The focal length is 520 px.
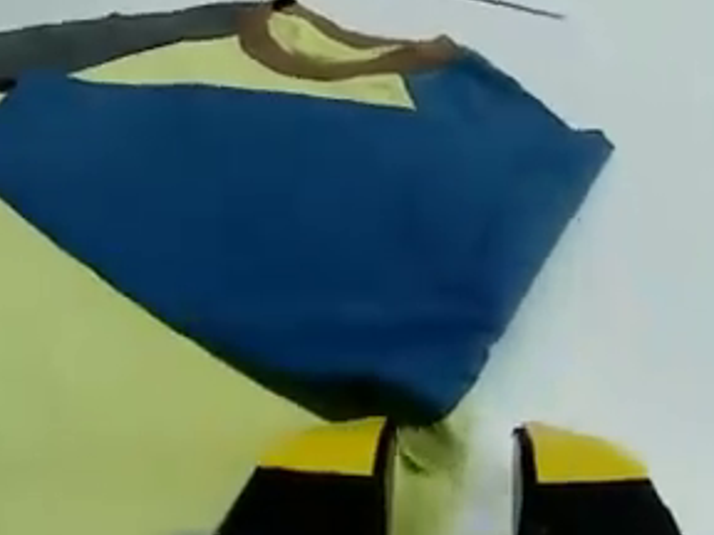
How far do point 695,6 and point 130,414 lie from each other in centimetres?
45.7

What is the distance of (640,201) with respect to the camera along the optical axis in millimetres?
186

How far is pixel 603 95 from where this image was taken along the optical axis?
0.236 metres

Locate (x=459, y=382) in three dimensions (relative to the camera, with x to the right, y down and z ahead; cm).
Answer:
(2.7, 3.2, 14.0)

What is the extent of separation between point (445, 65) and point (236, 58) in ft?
0.379

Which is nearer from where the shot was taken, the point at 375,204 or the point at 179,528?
the point at 179,528

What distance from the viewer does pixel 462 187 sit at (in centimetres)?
19.1

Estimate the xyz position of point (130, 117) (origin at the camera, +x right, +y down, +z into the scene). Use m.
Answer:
(-0.115, -0.069, 0.236)

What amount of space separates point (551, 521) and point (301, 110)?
0.654 feet

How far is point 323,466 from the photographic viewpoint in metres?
0.091

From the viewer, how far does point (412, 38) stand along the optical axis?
0.925ft

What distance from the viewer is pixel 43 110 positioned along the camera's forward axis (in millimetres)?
248

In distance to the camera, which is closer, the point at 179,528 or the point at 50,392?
the point at 179,528

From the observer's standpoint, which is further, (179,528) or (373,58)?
(373,58)

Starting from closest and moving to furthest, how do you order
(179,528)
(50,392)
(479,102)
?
(179,528) → (50,392) → (479,102)

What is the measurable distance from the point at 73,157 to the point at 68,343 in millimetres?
101

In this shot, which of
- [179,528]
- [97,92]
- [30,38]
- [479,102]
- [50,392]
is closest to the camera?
[179,528]

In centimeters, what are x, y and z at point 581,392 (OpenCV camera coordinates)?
(6.3, 3.8, 14.0)

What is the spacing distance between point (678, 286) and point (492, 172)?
0.084m

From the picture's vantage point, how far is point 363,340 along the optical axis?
152 mm

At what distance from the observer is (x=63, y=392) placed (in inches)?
5.86

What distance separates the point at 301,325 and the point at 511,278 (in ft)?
0.220

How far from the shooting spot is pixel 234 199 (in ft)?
0.634
